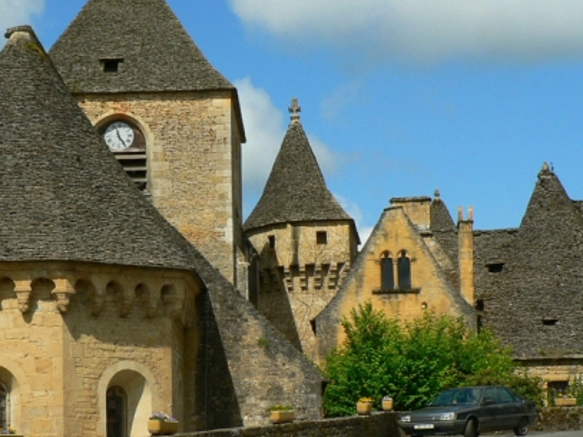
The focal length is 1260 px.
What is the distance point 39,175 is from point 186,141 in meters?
11.9

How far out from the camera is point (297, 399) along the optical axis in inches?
1075

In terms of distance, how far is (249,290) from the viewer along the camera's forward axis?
37879 mm

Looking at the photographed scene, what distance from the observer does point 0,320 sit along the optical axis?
22.8 m

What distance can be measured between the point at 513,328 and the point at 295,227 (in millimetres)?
10806

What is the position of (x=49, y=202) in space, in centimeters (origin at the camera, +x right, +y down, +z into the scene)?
(-464, -30, 2394)

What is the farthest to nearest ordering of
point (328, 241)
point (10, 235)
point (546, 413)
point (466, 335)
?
point (328, 241) → point (466, 335) → point (546, 413) → point (10, 235)

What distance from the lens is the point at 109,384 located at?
23882 mm

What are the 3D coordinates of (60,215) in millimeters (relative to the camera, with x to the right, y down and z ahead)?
(-4382, -56, 23720)

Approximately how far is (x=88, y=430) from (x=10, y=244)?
12.2 ft

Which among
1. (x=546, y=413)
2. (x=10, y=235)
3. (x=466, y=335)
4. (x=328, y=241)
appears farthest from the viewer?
(x=328, y=241)

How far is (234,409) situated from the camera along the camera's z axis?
2742cm

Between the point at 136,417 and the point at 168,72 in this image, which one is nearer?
the point at 136,417

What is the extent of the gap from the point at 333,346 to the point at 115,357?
16999 millimetres

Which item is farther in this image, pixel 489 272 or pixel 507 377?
pixel 489 272

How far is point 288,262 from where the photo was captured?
4860 centimetres

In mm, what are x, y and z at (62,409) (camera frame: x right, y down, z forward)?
(-4129, 3436, 22463)

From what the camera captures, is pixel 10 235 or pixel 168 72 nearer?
pixel 10 235

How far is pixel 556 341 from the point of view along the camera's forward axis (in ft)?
134

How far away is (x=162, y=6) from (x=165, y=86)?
12.8 feet

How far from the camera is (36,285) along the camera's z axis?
22736 millimetres

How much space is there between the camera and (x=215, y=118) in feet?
119

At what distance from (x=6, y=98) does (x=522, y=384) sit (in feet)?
60.2
